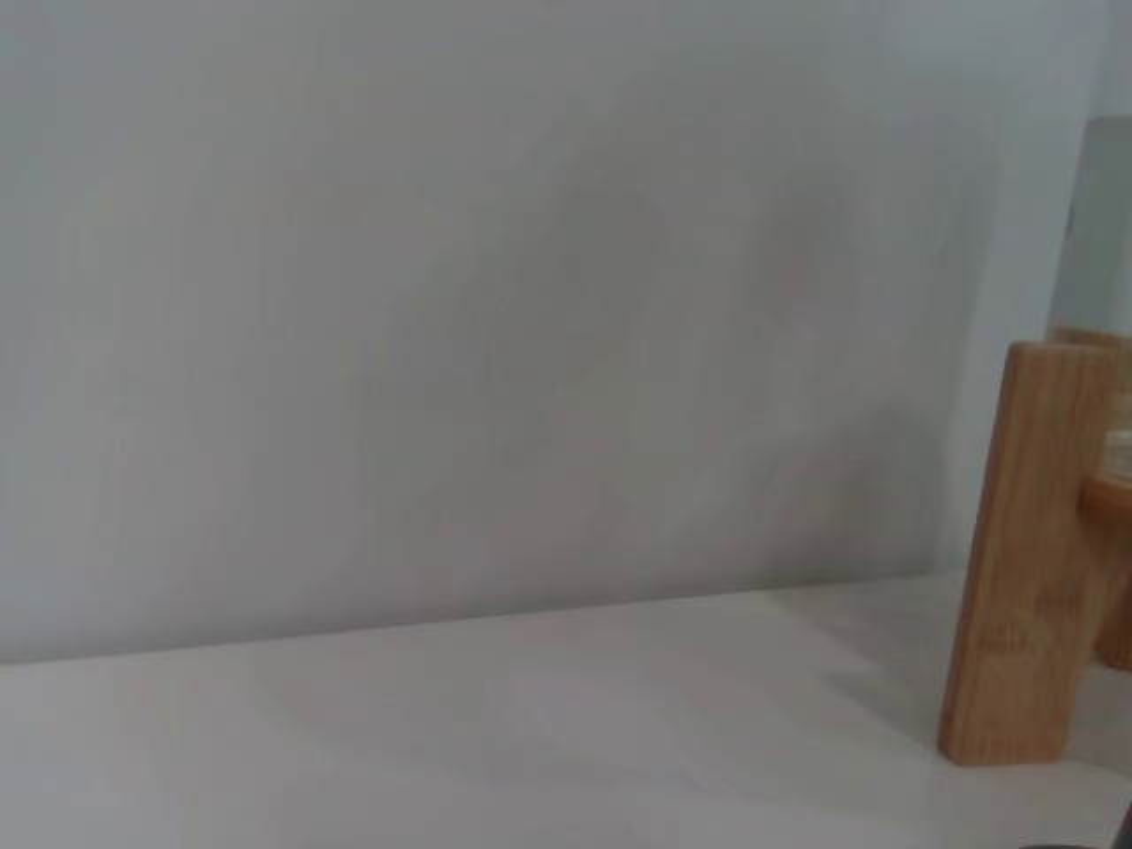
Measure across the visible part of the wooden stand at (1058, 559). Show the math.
Actual size ≈ 14.3 cm
Edge pixels: (1022, 762), (1098, 345)
Size in the image = sqrt((1098 - 1022)^2 + (762 - 345)^2) = 424 px
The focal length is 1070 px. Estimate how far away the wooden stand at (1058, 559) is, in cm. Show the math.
Distance from the camera = focal length * actual size / size in the image = 1070 * 14.3 / 424 = 36.1 cm
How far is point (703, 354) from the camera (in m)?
0.489
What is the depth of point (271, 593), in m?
0.419
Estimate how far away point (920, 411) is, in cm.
56.4
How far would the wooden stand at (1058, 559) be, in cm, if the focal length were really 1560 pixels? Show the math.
Distance from the camera = focal length * actual size / size in the image = 1560 * 14.3 / 424 = 52.6 cm
